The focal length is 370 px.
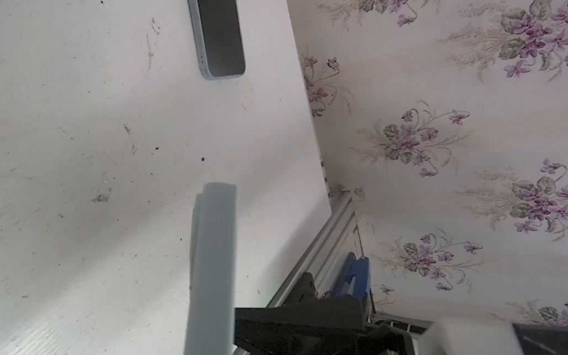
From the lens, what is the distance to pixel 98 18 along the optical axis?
28.6cm

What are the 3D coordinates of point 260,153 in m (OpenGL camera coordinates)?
(-0.035, 0.029, -0.492)

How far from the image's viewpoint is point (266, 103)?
1.670 feet

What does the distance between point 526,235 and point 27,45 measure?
0.726 meters

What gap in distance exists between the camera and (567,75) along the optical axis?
0.577m

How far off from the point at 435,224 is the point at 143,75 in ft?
1.908

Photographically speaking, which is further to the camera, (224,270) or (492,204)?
(492,204)

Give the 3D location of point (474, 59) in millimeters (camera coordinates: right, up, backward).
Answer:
(256, 154, -603)

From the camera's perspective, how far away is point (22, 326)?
22.0cm

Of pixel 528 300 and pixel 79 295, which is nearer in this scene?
pixel 79 295

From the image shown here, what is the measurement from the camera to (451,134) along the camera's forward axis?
65.7cm

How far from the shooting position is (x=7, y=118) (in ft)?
0.719

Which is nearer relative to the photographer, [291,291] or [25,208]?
[25,208]

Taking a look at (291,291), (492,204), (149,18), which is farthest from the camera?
(492,204)

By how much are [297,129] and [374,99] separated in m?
0.165

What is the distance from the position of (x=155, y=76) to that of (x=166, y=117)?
3.7cm

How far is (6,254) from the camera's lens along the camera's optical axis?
0.213 m

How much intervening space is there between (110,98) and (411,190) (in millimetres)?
566

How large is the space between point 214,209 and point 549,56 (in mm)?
610

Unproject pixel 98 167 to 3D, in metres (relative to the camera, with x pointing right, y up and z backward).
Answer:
(-0.152, 0.008, -0.279)

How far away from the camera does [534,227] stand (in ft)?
2.195

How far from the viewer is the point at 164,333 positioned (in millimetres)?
334

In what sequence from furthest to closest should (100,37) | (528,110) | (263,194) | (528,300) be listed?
(528,300) > (528,110) > (263,194) > (100,37)
